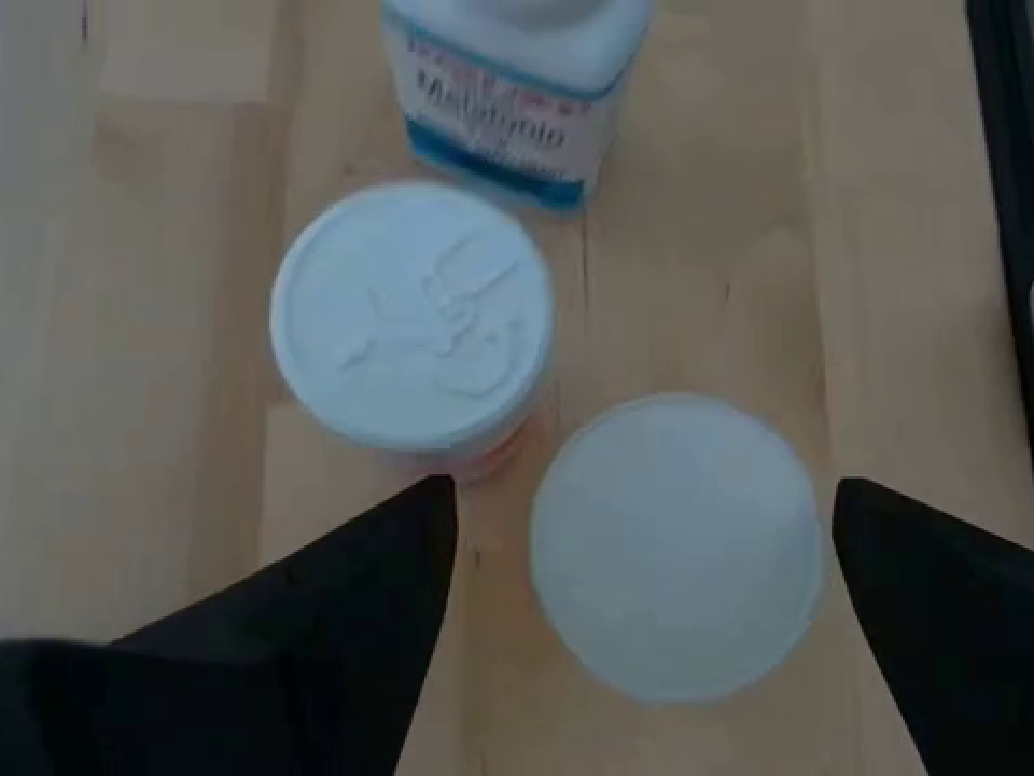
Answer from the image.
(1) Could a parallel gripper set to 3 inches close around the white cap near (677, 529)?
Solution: Yes.
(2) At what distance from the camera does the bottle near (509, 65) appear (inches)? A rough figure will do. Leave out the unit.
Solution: 5
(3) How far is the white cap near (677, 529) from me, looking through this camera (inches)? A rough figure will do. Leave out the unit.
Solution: 4
